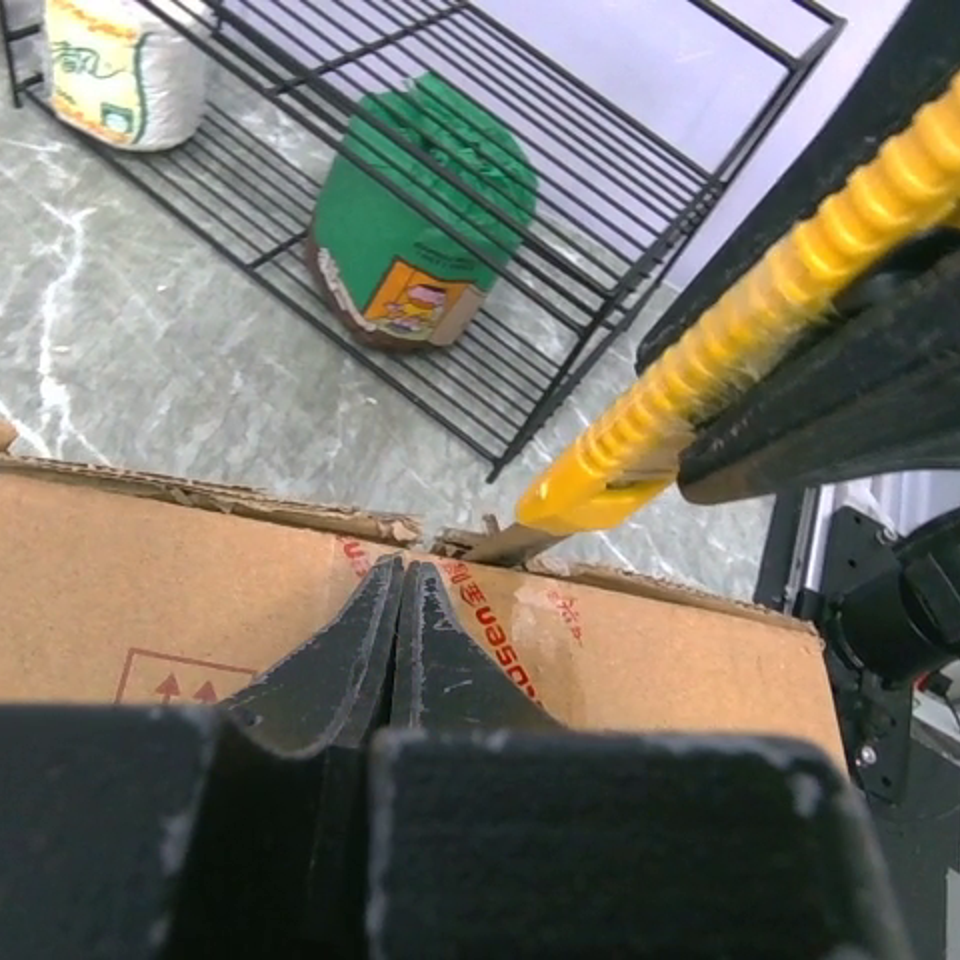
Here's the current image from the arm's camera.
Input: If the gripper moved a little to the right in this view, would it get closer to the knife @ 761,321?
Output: yes
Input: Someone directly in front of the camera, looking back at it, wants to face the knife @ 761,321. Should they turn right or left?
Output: left
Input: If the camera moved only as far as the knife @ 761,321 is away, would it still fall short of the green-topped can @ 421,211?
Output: yes
